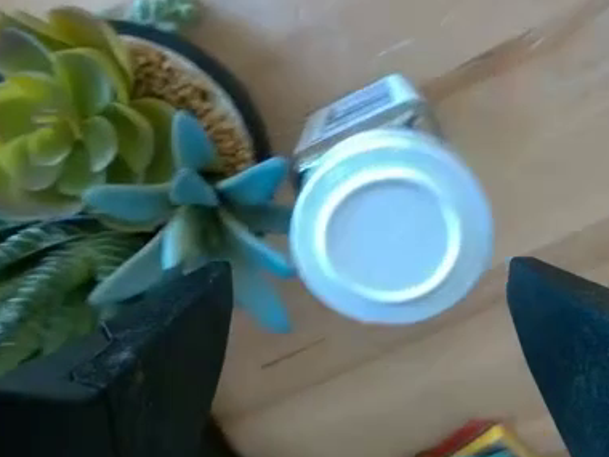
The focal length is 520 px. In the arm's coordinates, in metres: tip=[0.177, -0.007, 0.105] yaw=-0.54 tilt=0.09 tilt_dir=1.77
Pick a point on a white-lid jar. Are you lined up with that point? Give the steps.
White-lid jar: pixel (391, 225)
Where the gripper would land: (363, 265)
Error right in the image ≈ 0.006 m
Error up in the image ≈ 0.009 m
Image right, in the arm's axes = (cos(yaw), sin(yaw)) = (cos(-0.54), sin(-0.54)) = (0.858, -0.514)
Image up, in the arm's axes = (-sin(yaw), cos(yaw)) = (0.514, 0.858)
Move = error right * image right + error up * image up = 0.006 * (0.858, -0.514) + 0.009 * (0.514, 0.858) = (0.010, 0.005) m
Target = tip + move = (0.177, -0.007) + (0.010, 0.005) = (0.187, -0.002) m
Distance to move = sqrt(0.010^2 + 0.005^2) = 0.011 m
Lined up (within 0.02 m)? 0.011 < 0.02, so yes
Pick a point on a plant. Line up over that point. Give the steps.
Plant: pixel (80, 138)
Where the gripper would land: (363, 265)
Error right in the image ≈ -0.078 m
Error up in the image ≈ 0.023 m
Image right, in the arm's axes = (cos(yaw), sin(yaw)) = (cos(-0.54), sin(-0.54)) = (0.858, -0.514)
Image up, in the arm's axes = (-sin(yaw), cos(yaw)) = (0.514, 0.858)
Move = error right * image right + error up * image up = -0.078 * (0.858, -0.514) + 0.023 * (0.514, 0.858) = (-0.055, 0.060) m
Target = tip + move = (0.177, -0.007) + (-0.055, 0.060) = (0.122, 0.053) m
Distance to move = sqrt((-0.055)^2 + 0.060^2) = 0.081 m
Lined up already (within 0.02 m)? 0.081 >= 0.02, so no
